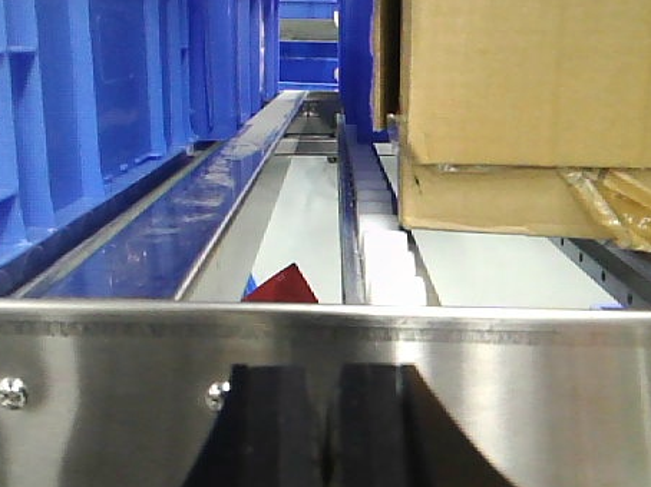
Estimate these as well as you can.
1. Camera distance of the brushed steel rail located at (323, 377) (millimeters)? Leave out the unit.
205
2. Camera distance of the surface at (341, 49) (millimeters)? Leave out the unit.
777
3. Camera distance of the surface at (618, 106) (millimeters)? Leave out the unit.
324
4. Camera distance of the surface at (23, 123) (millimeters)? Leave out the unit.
300
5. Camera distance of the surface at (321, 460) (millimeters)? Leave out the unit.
89
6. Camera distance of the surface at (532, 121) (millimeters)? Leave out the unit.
327
